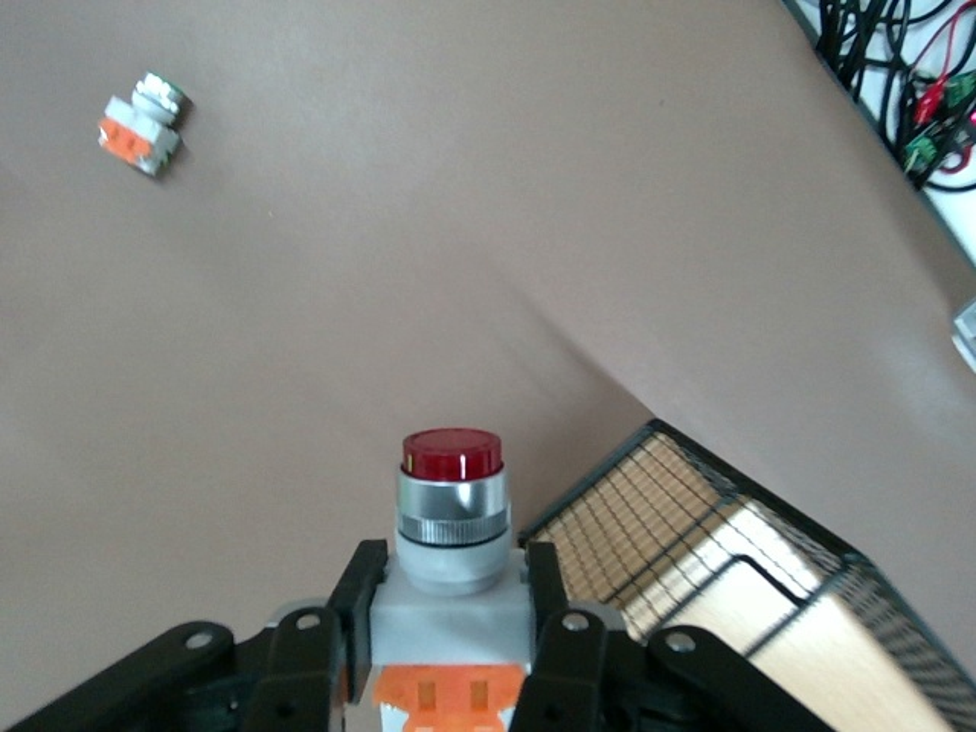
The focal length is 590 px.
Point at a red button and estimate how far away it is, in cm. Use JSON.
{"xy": [449, 453], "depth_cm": 13.3}
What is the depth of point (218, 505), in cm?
48.0
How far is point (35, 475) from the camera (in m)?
0.466
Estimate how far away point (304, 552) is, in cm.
49.2
